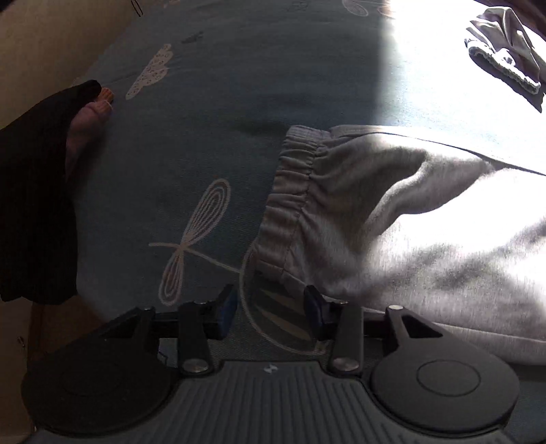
Q1. i need the depth for the teal bedspread at <211, 143>
Reply in plain English.
A1. Around 219 mm.

Q2. How far does the elastic waistband at <290, 191> lie from the point of view of this shot? Reply in plain English.
A2. That's 176 mm.

Q3. In three-dimensional space, how far apart are point <390, 285> and the elastic waistband at <290, 191>? Reply in plain English.
A3. About 91 mm, straight-line.

Q4. which one closer to camera, point <247, 353> or point <187, 139>? Reply in plain English.
A4. Point <247, 353> is nearer.

Q5. Tell me the distance between point <419, 245> and the teal bedspread at <211, 143>. Reply in plain English.
A5. It comes to 189 mm.

Q6. What's the camera's distance to point <460, 139>? Reply in plain English.
A6. Approximately 170 mm.

Q7. How far would I have to move to get from point <318, 94> to point <244, 120> in a straight line? Reply in plain English.
A7. About 73 mm, straight-line.

